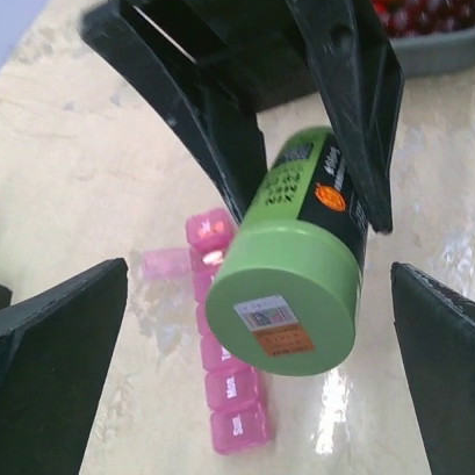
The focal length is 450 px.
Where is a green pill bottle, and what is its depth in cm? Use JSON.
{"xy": [283, 297], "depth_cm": 13.5}
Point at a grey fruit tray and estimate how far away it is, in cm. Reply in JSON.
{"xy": [439, 54], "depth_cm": 42.4}
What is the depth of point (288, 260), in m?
0.132
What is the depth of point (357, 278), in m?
0.147
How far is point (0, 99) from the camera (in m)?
0.647
